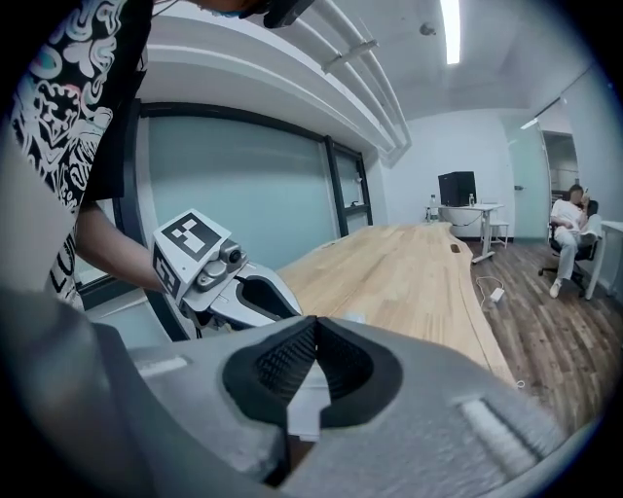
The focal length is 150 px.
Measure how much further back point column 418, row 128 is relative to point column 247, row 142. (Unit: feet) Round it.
Approximately 4 feet
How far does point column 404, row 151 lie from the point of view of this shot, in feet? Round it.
Approximately 8 feet
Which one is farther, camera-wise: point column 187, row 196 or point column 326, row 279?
Point column 187, row 196
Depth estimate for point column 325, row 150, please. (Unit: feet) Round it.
Approximately 5 feet
